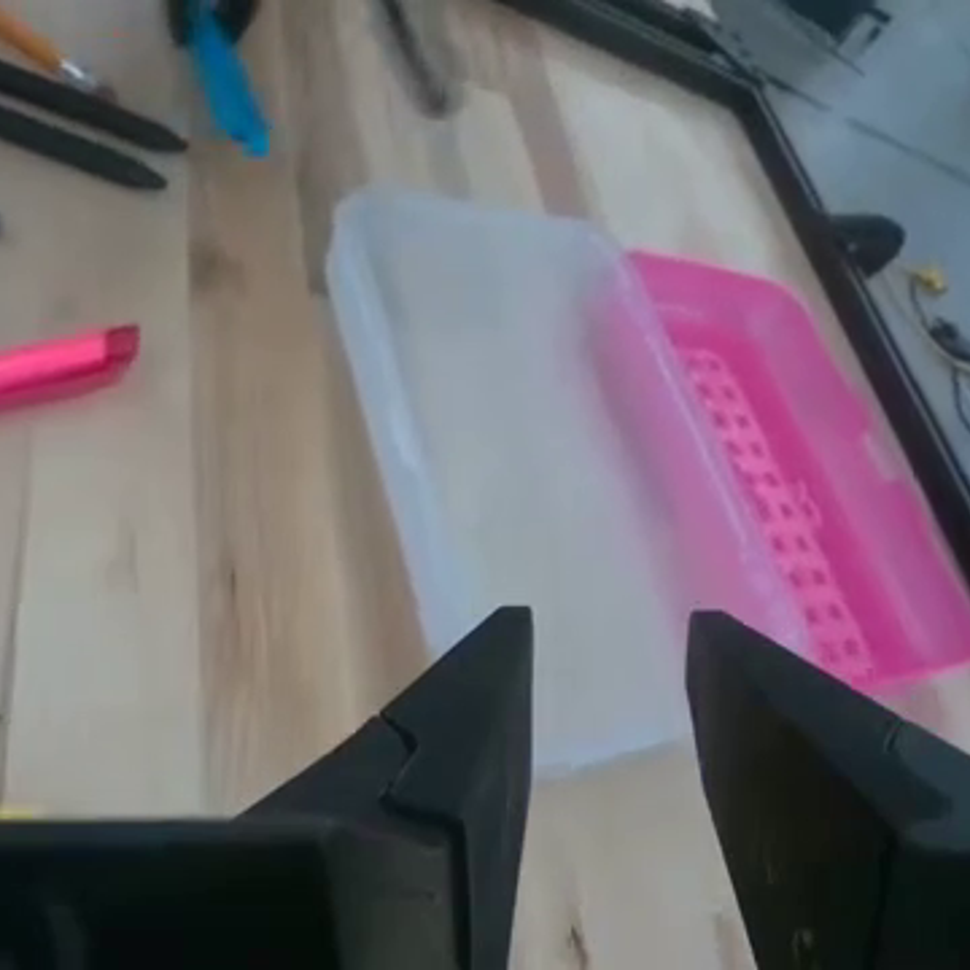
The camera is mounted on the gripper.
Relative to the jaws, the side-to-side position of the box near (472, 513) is 0.031 metres to the left.
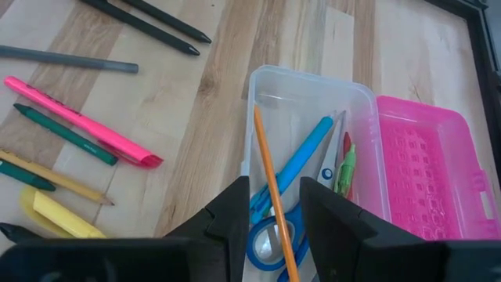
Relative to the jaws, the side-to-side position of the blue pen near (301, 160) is 0.037 metres to the right.
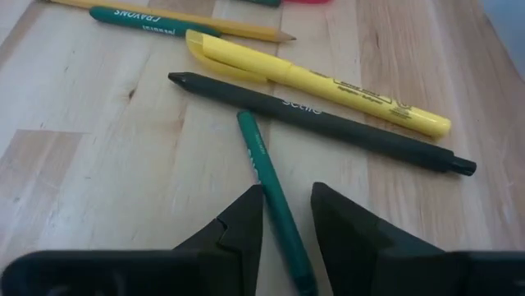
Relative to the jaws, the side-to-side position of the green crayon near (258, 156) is 0.012 metres to the left.
